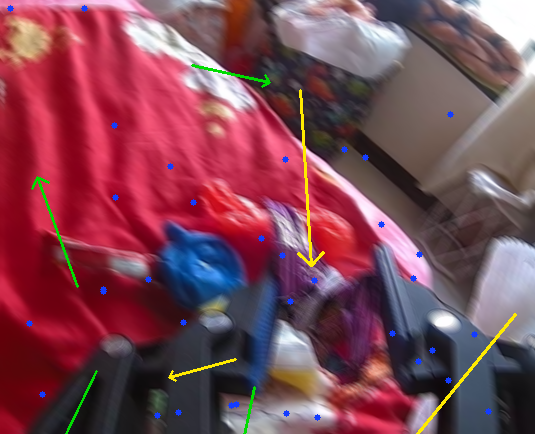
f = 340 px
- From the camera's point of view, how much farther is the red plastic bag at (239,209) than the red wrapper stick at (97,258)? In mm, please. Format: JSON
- {"value_mm": 98}
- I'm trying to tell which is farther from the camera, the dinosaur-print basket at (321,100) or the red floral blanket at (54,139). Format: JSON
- {"value": "dinosaur-print basket"}
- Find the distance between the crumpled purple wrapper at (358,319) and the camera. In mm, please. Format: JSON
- {"value_mm": 108}
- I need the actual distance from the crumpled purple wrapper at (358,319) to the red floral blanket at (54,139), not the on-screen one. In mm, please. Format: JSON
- {"value_mm": 285}
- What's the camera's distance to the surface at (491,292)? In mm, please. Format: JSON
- {"value_mm": 167}
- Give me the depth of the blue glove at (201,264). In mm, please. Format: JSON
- {"value_mm": 236}
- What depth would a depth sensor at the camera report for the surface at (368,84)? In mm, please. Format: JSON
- {"value_mm": 1087}
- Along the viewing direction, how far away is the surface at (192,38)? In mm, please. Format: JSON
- {"value_mm": 1172}
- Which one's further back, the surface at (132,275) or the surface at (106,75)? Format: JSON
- {"value": "surface at (106,75)"}
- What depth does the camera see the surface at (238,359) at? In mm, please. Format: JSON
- {"value_mm": 75}
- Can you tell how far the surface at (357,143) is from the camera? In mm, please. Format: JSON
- {"value_mm": 1576}
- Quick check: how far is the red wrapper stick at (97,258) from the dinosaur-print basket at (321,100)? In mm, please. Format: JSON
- {"value_mm": 1083}
